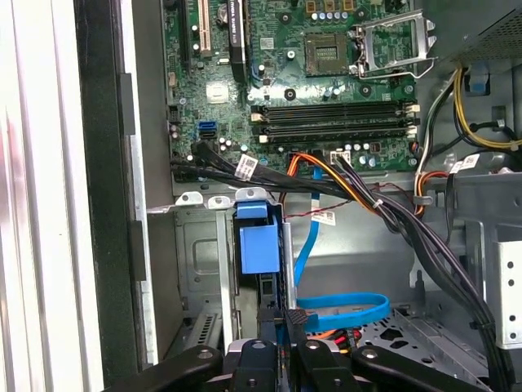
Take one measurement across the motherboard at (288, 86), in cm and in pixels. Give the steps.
Real size ≈ 24.3 cm
Edges: (167, 86), (414, 86)
Size in pixels = 414 - 167 = 247 px
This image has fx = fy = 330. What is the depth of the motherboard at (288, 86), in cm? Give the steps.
Distance from the camera = focal length × real size / size in pixels = 330 × 24.3 / 247 = 32.5 cm
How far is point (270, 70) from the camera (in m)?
0.318
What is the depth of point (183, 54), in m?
0.309
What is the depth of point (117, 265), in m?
0.163
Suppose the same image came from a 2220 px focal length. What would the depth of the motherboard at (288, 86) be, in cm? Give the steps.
Distance from the camera = focal length × real size / size in pixels = 2220 × 24.3 / 247 = 218.4 cm
